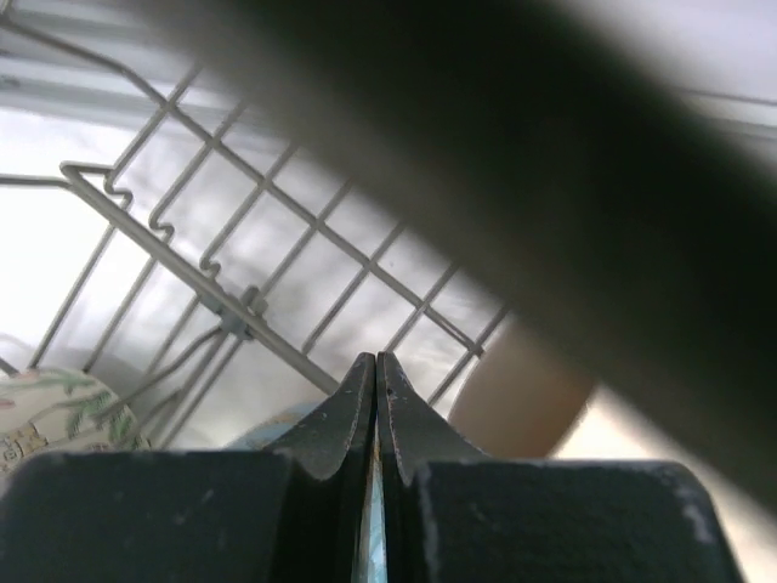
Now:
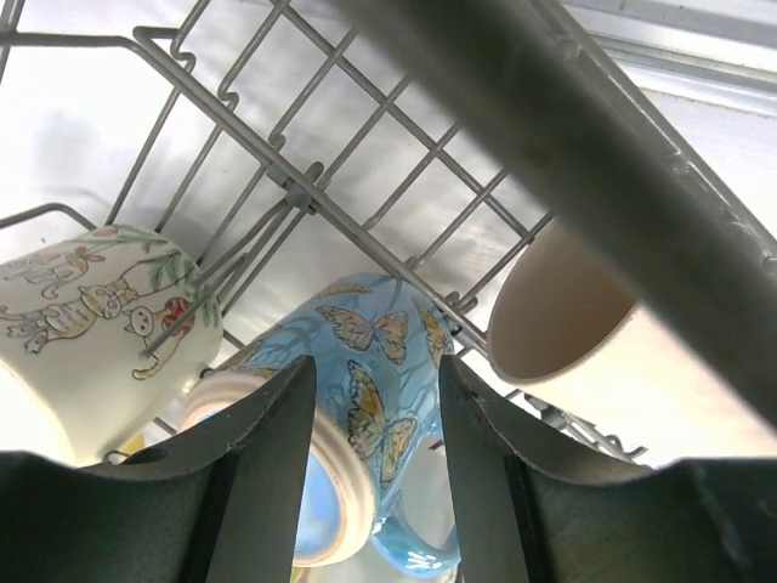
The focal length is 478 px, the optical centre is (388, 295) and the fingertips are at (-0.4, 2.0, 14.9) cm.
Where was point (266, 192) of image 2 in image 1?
[201, 322]
